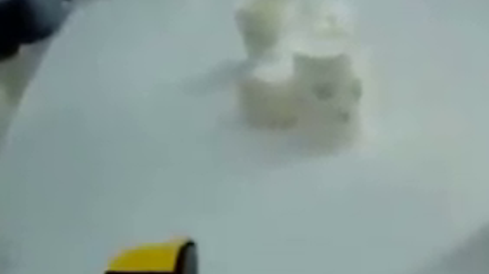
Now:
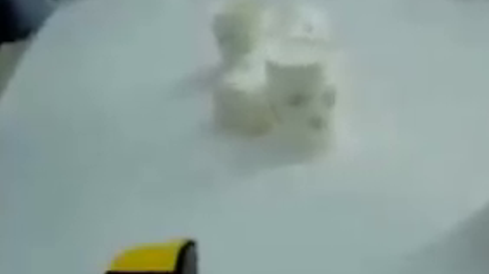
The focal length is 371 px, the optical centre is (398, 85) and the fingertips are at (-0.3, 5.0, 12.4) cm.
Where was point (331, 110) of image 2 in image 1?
[357, 103]
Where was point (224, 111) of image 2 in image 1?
[249, 106]
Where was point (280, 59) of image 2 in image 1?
[306, 52]
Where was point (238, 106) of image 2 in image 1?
[263, 101]
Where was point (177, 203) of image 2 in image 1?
[199, 200]
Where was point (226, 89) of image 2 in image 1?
[251, 83]
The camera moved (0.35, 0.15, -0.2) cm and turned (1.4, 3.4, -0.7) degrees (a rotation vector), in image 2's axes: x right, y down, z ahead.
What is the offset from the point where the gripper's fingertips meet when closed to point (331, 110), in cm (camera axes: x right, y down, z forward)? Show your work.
Same point in image 1: (357, 103)
Lens distortion: small
Without the rotation = (357, 103) rotated by (-1.4, -3.4, 0.7) degrees = (334, 112)
Shift in x = 334 − 331 = 3 px, too small to triangulate
Depth by eye ≈ 29.3 cm
Right of the camera = (x − centre x) × depth / focal length = (331 − 398) × 29.3 / 371 = -5.3 cm
Down from the camera = (y − centre y) × depth / focal length = (110 − 85) × 29.3 / 371 = 2.0 cm
From the fingertips = (right, down, depth) − fingertips = (-5.3, 2.0, 29.3) − (-0.3, 5.0, 12.4) = (-5.0, -3.0, 16.9) cm
Between the fingers? no
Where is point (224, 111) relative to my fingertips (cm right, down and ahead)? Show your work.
Same point in image 1: (249, 106)
Lens distortion: too large to triangulate
Depth by eye ≈ 31.3 cm
Right of the camera ≈ -16.0 cm
Down from the camera ≈ 2.4 cm
From the fingertips = (right, down, depth) − fingertips = (-16.0, 2.4, 31.3) − (-0.3, 5.0, 12.4) = (-15.7, -2.6, 18.9) cm
Between the fingers? no
